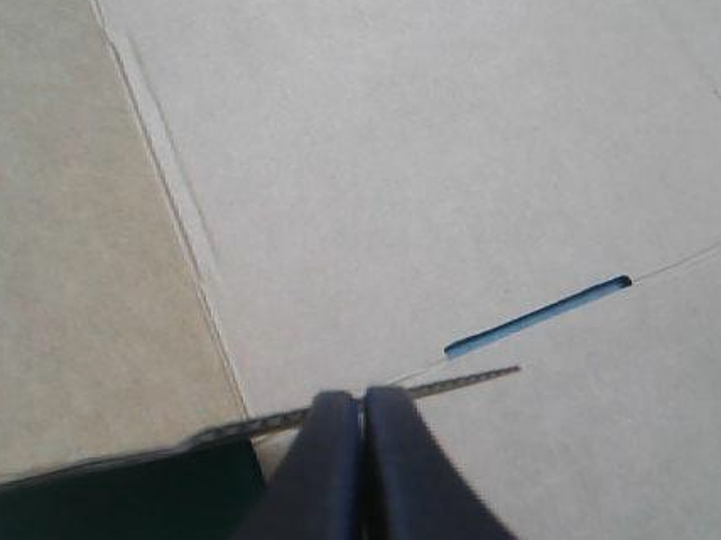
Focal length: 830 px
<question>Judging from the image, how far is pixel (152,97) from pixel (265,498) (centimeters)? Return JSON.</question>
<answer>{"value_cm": 19.8}</answer>
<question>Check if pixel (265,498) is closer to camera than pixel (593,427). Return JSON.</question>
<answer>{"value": true}</answer>
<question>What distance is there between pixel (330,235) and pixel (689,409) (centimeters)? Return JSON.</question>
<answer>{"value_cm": 11.2}</answer>
